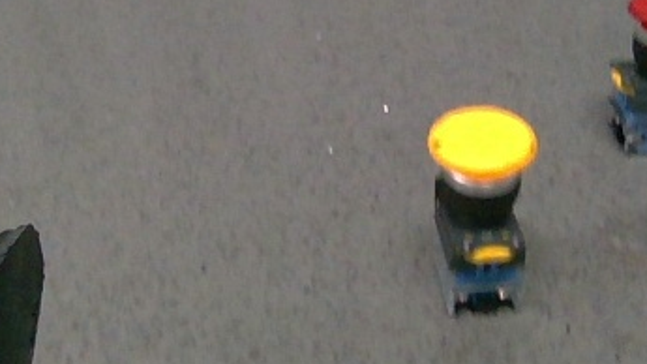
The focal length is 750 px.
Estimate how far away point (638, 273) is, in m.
0.308
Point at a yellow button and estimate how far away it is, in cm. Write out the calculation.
Position in the image: (477, 141)
Edges: (428, 144), (537, 144)
Span in the image = 537 - 428 = 109 px
True span ≈ 3.8 cm
Distance = focal length · true span / span in the image = 750 · 3.8 / 109 = 26.1 cm
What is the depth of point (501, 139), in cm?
27.2
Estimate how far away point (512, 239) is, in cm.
27.9
